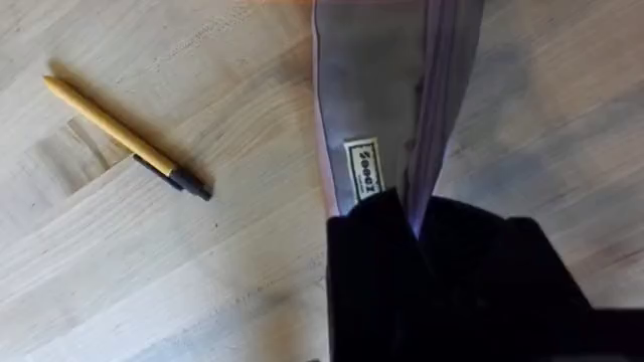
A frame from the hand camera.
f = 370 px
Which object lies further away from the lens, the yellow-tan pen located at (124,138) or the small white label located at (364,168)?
the yellow-tan pen

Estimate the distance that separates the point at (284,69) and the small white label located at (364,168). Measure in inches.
roughly 3.7 inches

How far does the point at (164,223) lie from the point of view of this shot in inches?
roughly 11.2 inches

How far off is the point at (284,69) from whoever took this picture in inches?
roughly 10.2 inches

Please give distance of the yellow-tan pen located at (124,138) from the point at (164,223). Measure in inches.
roughly 2.8 inches

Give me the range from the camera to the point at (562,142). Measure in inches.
roughly 9.9 inches

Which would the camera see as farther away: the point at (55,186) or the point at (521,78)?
the point at (55,186)

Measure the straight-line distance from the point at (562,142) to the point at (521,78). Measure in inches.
roughly 2.1 inches

